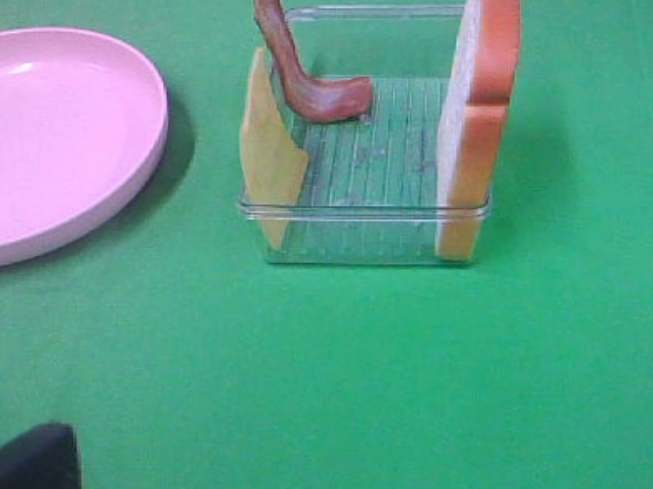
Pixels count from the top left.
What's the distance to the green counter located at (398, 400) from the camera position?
Looks like 40 centimetres.
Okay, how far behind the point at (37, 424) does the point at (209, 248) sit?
The point at (209, 248) sits 7 centimetres further back.
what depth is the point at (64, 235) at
It's about 48 centimetres away.
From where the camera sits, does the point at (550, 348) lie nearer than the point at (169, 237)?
Yep.
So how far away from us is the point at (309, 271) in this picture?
It's about 46 centimetres away.
